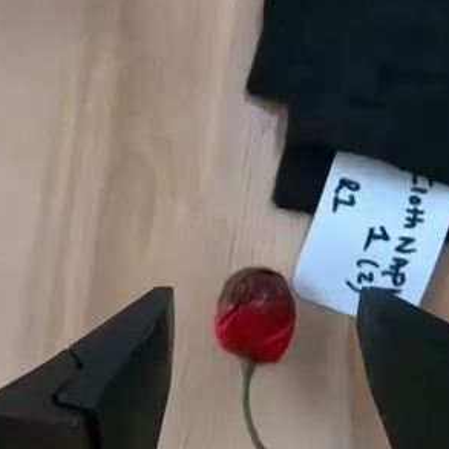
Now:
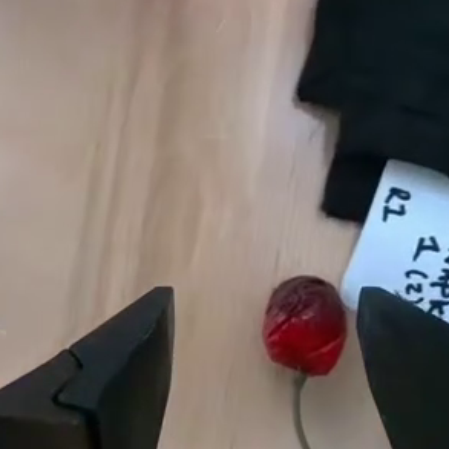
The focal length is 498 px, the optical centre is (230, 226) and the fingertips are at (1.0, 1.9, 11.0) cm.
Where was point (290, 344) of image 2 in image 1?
[239, 332]
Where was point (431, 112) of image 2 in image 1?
[380, 103]
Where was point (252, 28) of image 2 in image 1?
[203, 22]
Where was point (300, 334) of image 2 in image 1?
[249, 322]
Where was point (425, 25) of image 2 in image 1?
[373, 16]
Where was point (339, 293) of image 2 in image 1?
[290, 283]
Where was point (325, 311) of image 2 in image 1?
[274, 301]
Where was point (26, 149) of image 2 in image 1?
out of view
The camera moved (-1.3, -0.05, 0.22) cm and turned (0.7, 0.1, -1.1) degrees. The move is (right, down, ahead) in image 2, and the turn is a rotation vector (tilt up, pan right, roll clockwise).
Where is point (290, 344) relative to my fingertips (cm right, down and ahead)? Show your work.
Match in image 1: (239, 332)
Lens distortion: small
Without the rotation = (239, 332) rotated by (-0.7, -0.1, 1.1) degrees = (236, 339)
Parallax in x = 236 - 290 = -54 px
Pixels from centre = 236 - 230 = 6 px
Depth = (focal length · move right - pixels from centre · move ahead) / parallax = (498 · (-1.3) - 6 · 0.22) / (-54) = (-647.4 - 1.32) / (-54) = -648.72 / (-54) = 12.0 cm
Right of the camera = (x - centre x) · depth / focal length = (290 - 230) · 12.0 / 498 = 1.4 cm
Down from the camera = (y - centre y) · depth / focal length = (344 - 226) · 12.0 / 498 = 2.8 cm
From the fingertips = (right, down, depth) - fingertips = (1.4, 2.8, 12.0) - (1.0, 1.9, 11.0) = (0.4, 0.9, 1.0) cm
Is that point where the fingertips would close? maybe
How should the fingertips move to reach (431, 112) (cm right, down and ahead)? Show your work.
Match in image 1: (380, 103)
Lens distortion: small
Without the rotation = (380, 103) rotated by (-0.7, -0.1, 1.1) degrees = (381, 112)
Parallax in x = 381 - 431 = -50 px
Pixels from centre = 381 - 230 = 151 px
Depth = (focal length · move right - pixels from centre · move ahead) / parallax = (498 · (-1.3) - 151 · 0.22) / (-50) = (-647.4 - 33.22) / (-50) = -680.62 / (-50) = 13.6 cm
Right of the camera = (x - centre x) · depth / focal length = (431 - 230) · 13.6 / 498 = 5.5 cm
Down from the camera = (y - centre y) · depth / focal length = (112 - 226) · 13.6 / 498 = -3.1 cm
From the fingertips = (right, down, depth) - fingertips = (5.5, -3.1, 13.6) - (1.0, 1.9, 11.0) = (4.5, -5.0, 2.6) cm
Is that point where the fingertips would close? no
